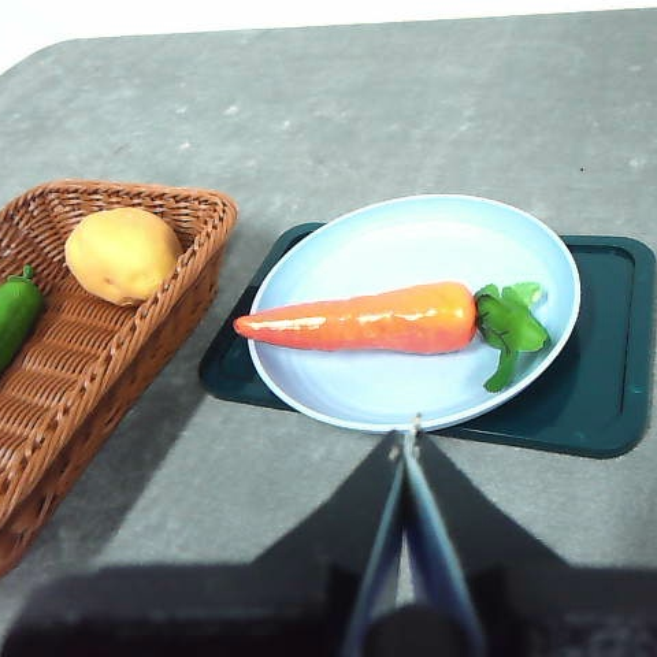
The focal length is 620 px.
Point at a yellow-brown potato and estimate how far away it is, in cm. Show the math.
Position in the image: (122, 255)
Endpoints: (100, 297), (143, 210)
Apparent size = √((143 - 100)² + (297 - 210)²) = 97 px
Physical size ≈ 6.4 cm
Depth = focal length · physical size / apparent size = 620 · 6.4 / 97 = 40.9 cm
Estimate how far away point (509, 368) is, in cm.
32.1
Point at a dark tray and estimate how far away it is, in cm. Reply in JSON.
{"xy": [613, 356], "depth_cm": 34.6}
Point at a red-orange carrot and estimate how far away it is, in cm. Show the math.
Position in the image: (360, 318)
Endpoints: (263, 343), (477, 312)
Apparent size = √((477 - 263)² + (343 - 312)²) = 216 px
Physical size ≈ 12.4 cm
Depth = focal length · physical size / apparent size = 620 · 12.4 / 216 = 35.6 cm
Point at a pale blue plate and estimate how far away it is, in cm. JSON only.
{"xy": [408, 247], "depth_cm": 42.8}
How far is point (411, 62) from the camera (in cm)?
66.2
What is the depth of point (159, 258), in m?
0.394
